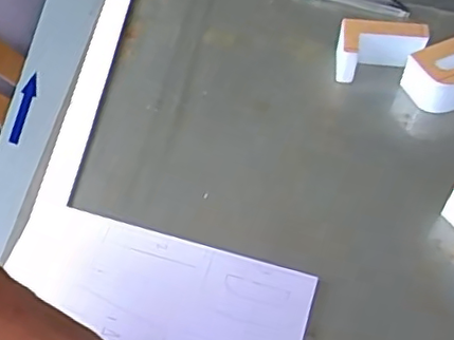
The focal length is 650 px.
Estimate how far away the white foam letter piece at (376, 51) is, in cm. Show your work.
Edge pixels: (336, 44), (427, 44)
True span ~ 9.0 cm
Span in the image = 427 - 336 = 91 px
Depth = focal length * true span / span in the image = 650 * 9.0 / 91 = 64.3 cm
